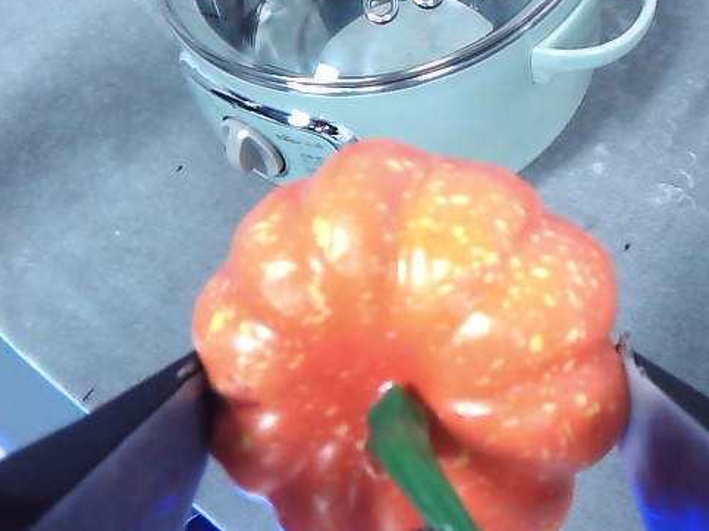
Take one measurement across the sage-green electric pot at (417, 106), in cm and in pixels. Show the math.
Physical span ~ 23.3 cm
Edges: (173, 33), (646, 33)
Span in the image = 646 - 173 = 473 px
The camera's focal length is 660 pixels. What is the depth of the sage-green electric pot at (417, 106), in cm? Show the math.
Depth = focal length * physical span / span in the image = 660 * 23.3 / 473 = 32.5 cm
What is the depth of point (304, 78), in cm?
30.2
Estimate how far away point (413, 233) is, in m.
0.099
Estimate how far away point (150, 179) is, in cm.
46.0
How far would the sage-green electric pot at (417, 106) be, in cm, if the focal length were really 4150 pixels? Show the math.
Depth = focal length * physical span / span in the image = 4150 * 23.3 / 473 = 204.4 cm
